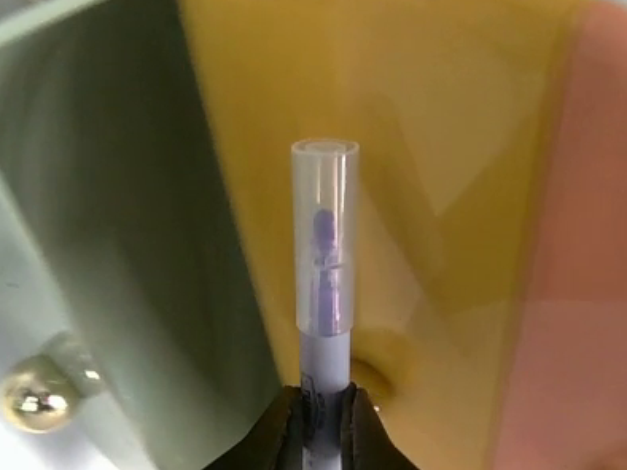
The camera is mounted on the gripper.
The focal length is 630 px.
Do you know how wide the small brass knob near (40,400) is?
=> 0.8 inches
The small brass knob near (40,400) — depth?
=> 7.0 inches
